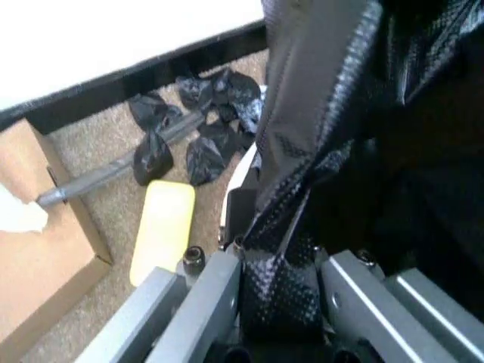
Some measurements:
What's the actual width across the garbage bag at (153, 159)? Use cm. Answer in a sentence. The width across the garbage bag at (153, 159) works out to 5.4 centimetres.
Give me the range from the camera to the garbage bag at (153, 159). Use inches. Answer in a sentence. In this image, the depth of the garbage bag at (153, 159) is roughly 14.1 inches.
